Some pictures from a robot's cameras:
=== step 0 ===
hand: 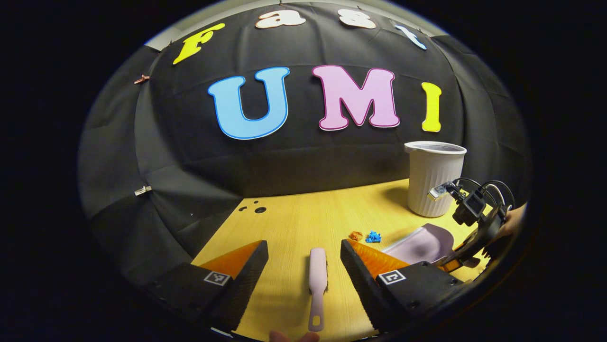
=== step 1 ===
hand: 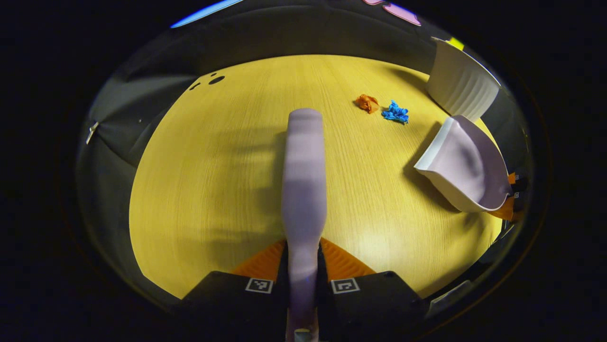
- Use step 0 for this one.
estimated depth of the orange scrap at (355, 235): 37.1 centimeters
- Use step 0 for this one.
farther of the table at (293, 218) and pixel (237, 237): the table at (293, 218)
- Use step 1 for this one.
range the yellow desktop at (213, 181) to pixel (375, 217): 20.0 centimeters
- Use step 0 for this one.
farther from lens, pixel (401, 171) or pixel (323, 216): pixel (401, 171)
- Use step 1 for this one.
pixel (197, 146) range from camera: 19.7 centimeters
